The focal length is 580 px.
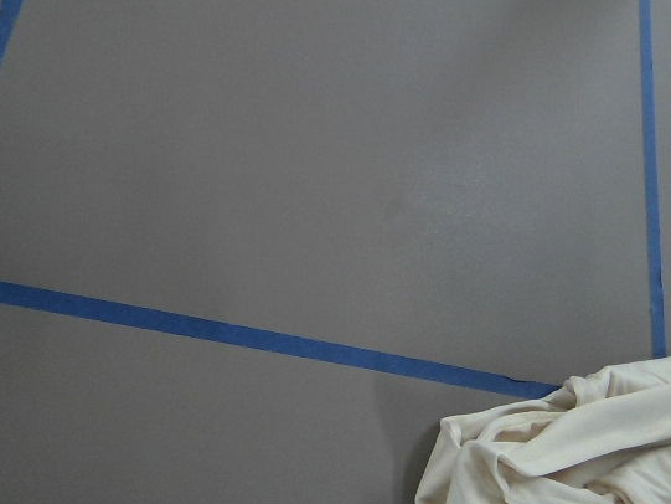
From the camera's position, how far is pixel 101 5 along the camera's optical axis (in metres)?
0.308

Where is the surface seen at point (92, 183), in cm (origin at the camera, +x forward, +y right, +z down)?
(28.2, -12.0, -3.4)

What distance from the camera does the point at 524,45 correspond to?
0.385 m

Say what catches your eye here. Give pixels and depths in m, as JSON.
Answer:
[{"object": "shirt", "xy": [591, 464], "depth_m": 0.295}]

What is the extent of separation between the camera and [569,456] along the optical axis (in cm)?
28.8

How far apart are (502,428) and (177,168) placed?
0.212m

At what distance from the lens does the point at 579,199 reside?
364 mm

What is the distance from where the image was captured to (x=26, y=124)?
280 millimetres

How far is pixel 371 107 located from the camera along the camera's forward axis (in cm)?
33.9

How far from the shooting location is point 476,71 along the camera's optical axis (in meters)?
0.369

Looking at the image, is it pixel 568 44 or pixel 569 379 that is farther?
pixel 568 44

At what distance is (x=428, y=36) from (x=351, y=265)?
16.1 cm

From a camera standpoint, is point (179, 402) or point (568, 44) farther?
point (568, 44)

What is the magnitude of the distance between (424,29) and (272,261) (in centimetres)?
18.3

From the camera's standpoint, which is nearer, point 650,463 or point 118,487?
point 118,487

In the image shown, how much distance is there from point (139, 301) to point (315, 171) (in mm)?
116

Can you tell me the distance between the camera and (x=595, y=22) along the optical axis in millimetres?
409

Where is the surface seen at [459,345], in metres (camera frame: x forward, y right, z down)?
(0.315, 0.067, 0.051)
